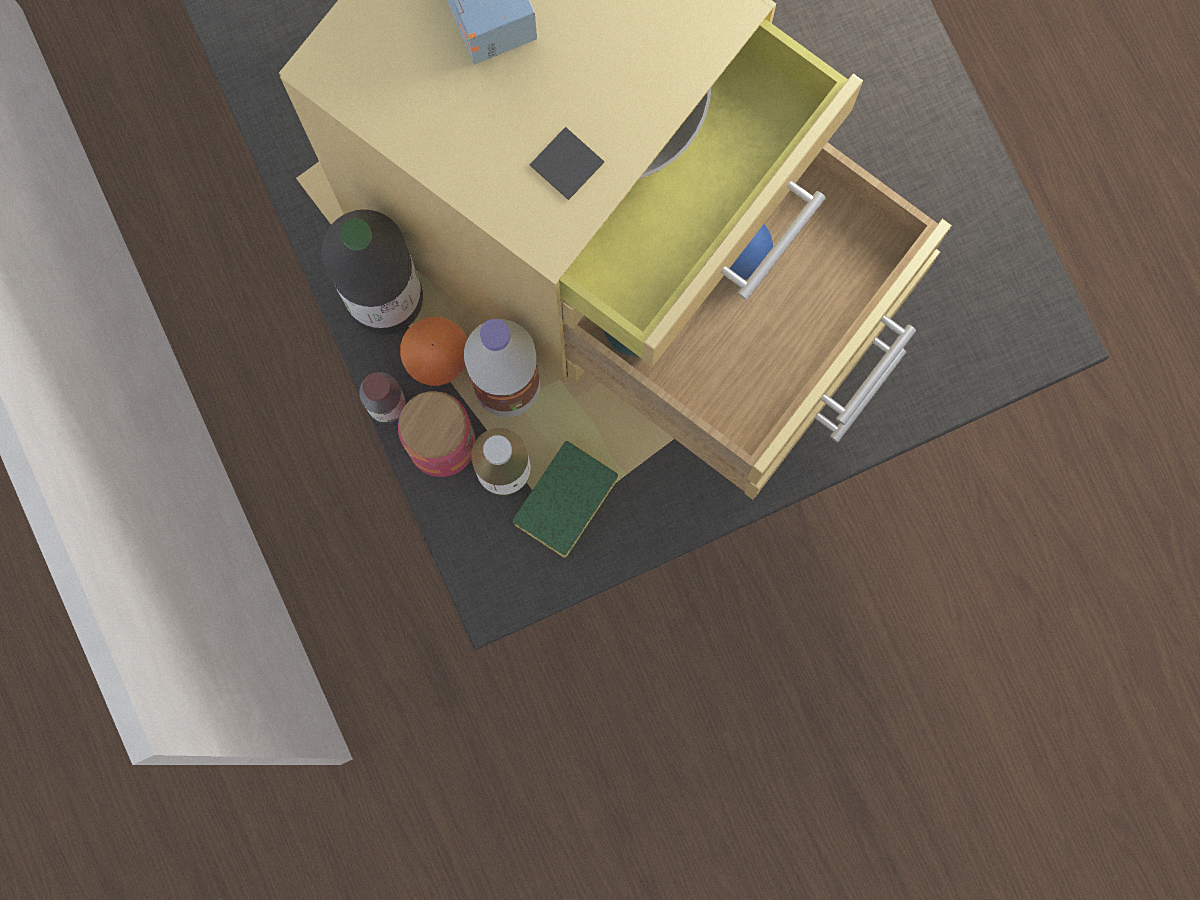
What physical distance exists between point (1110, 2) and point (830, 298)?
1.475 meters

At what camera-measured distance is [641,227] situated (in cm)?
212.2

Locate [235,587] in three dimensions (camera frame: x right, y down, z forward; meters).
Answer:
(-0.481, 0.182, 2.921)

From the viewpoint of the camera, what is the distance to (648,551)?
2501 mm

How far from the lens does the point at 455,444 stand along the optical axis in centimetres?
237.0

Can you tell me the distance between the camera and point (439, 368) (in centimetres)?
246.4

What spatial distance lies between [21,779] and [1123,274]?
1.884m

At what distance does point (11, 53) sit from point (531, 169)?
54.59 inches

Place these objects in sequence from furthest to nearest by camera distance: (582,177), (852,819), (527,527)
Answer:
(852,819), (527,527), (582,177)

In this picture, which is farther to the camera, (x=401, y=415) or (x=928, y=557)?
(x=928, y=557)

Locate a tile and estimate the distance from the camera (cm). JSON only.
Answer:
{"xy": [567, 163], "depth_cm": 202.4}

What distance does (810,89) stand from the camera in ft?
7.003

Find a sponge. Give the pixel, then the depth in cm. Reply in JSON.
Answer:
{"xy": [565, 499], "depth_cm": 247.6}

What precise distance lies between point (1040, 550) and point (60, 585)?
6.293 ft

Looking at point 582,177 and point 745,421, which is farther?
point 745,421

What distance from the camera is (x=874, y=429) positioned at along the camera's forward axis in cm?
252.1

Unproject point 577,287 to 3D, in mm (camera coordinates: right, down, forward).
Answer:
(-21, -150, 2037)

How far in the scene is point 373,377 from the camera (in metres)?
2.401

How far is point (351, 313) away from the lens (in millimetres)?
2483
